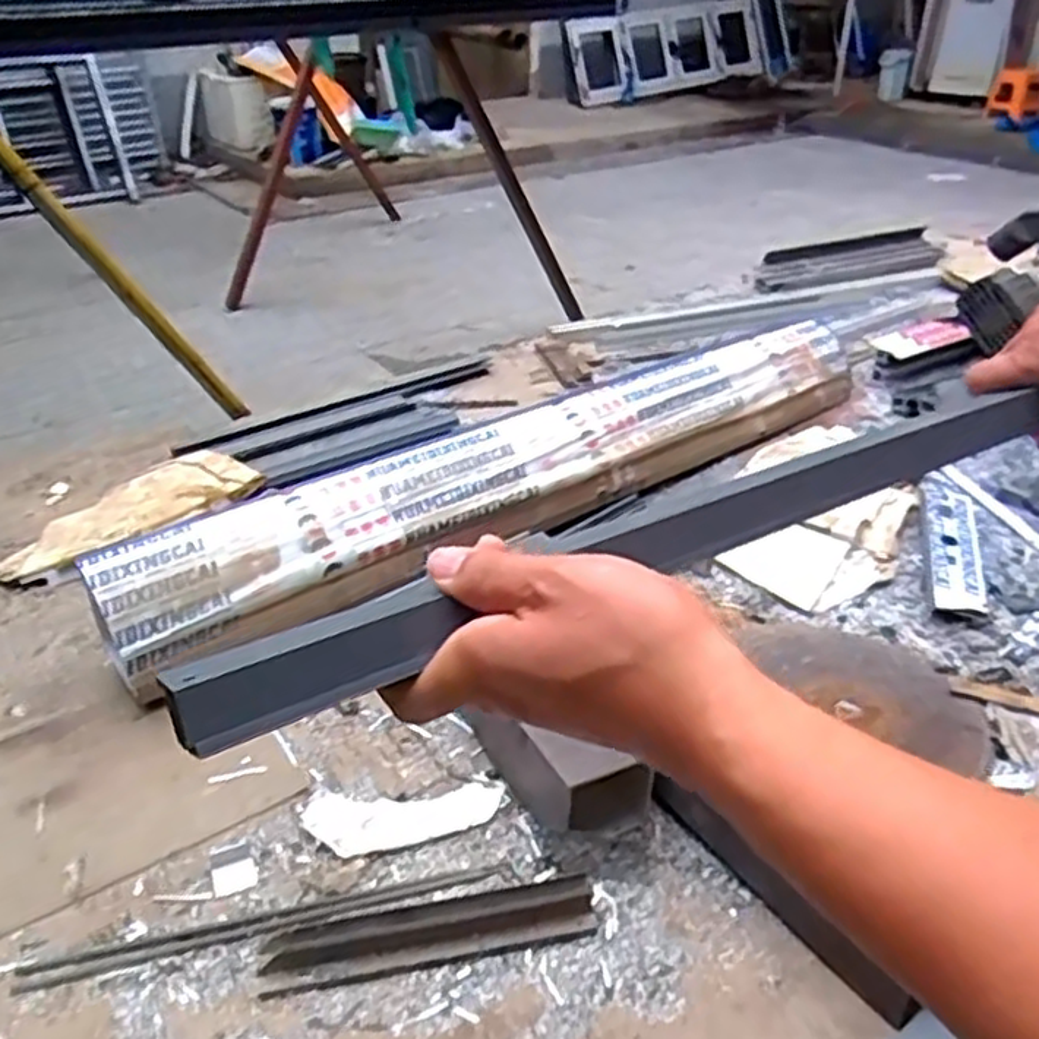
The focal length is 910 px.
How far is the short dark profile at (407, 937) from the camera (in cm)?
64.1
